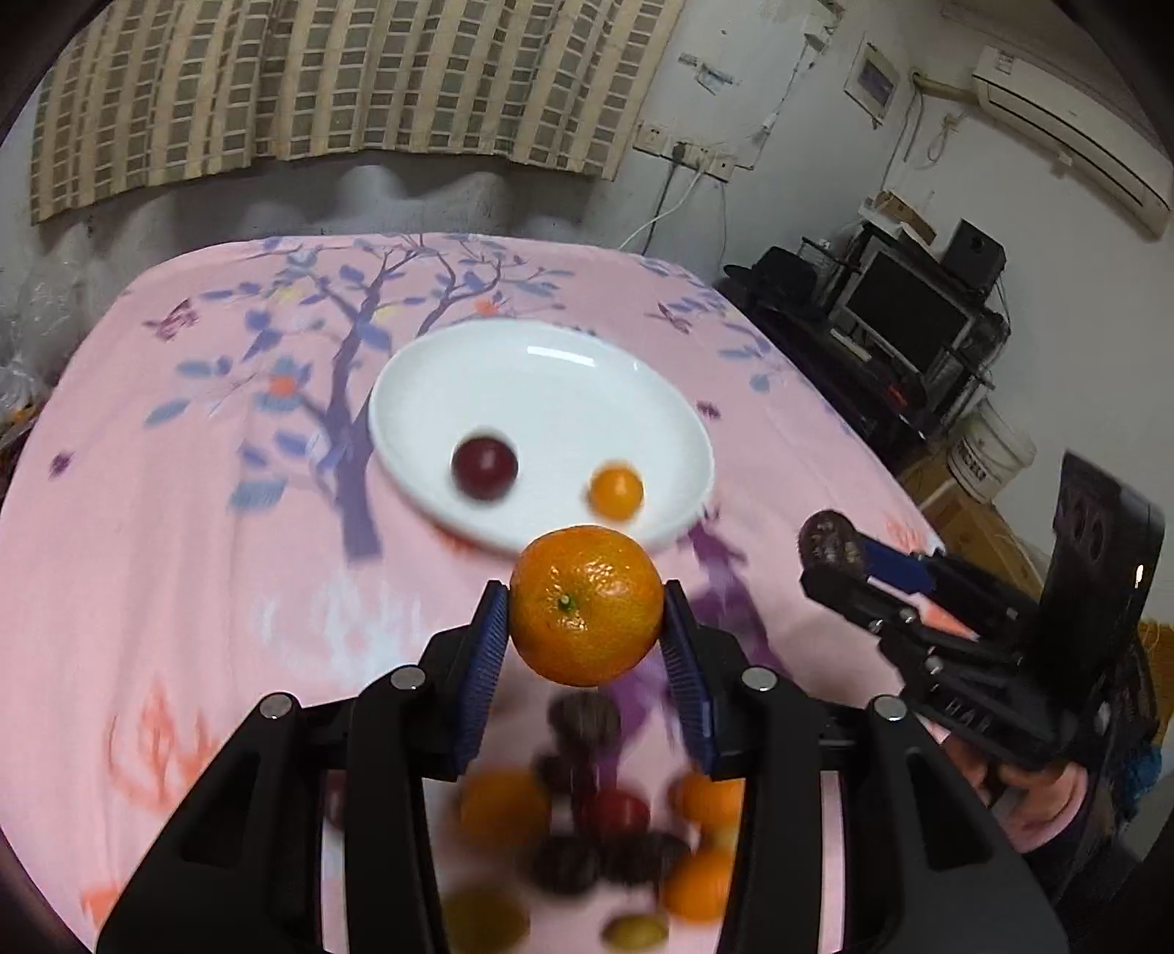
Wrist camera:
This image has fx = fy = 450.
**Question:** Width of the small orange fruit at [585, 588] please. No need to be exact.
**Answer:** about 4 cm

**Question:** Find the true width of the dark brown fruit at [483, 461]. No need to be exact.
**Answer:** about 4 cm

**Question:** Of the small orange fruit at [585, 588] and the dark brown fruit at [483, 461], which has the smaller depth?
**Answer:** the small orange fruit

**Question:** depth of the white plate
No need to be exact.
**Answer:** about 38 cm

